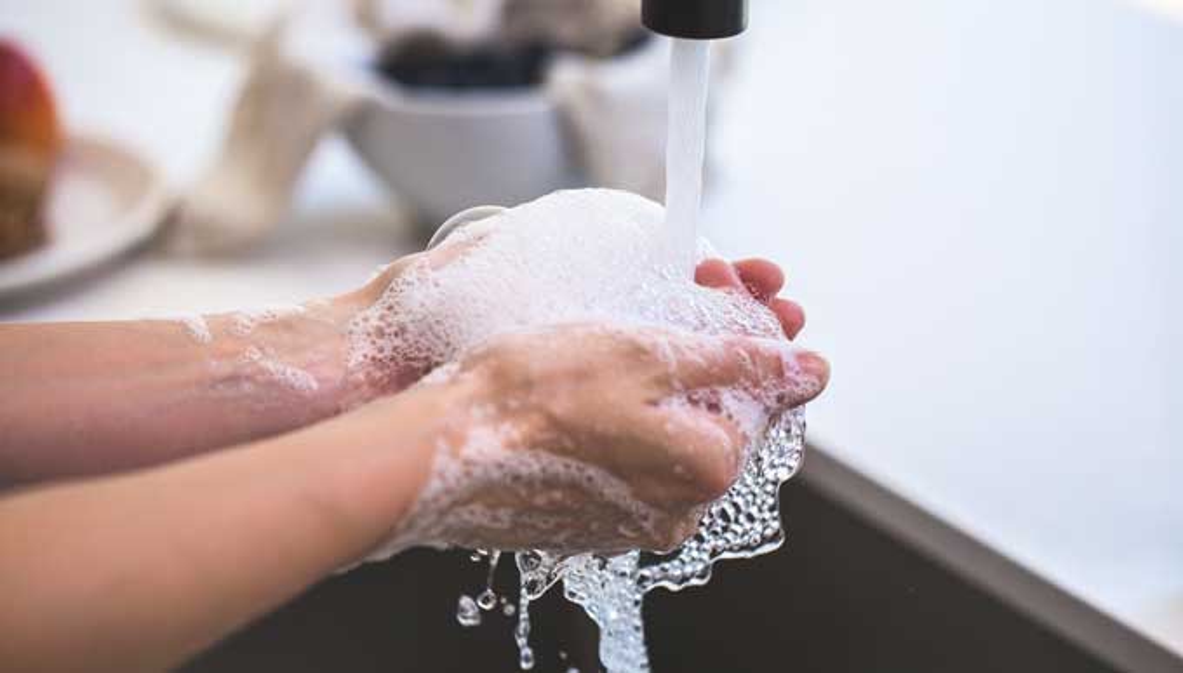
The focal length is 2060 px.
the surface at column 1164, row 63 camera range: 1.3 m
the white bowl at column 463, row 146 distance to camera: 1.2 m
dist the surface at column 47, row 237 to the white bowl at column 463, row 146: 0.3 m
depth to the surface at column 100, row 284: 1.2 m
